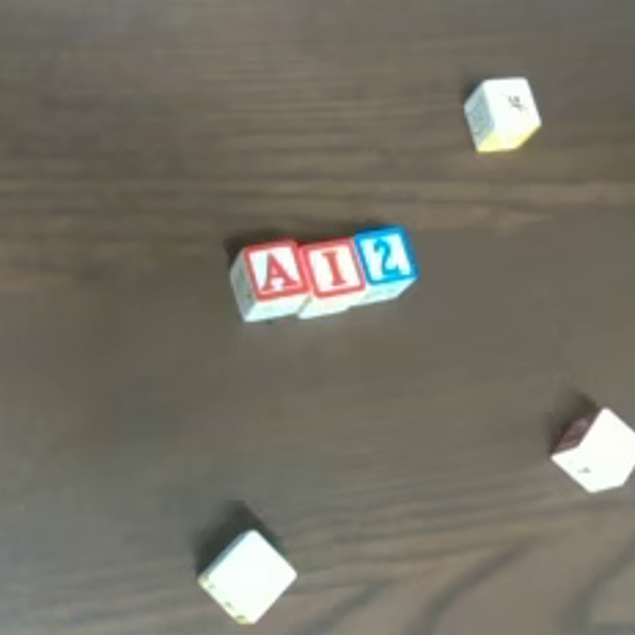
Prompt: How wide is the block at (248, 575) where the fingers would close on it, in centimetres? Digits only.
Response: 3.3

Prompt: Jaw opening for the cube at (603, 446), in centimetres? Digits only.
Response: 3.9

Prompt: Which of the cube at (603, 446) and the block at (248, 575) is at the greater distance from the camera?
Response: cube

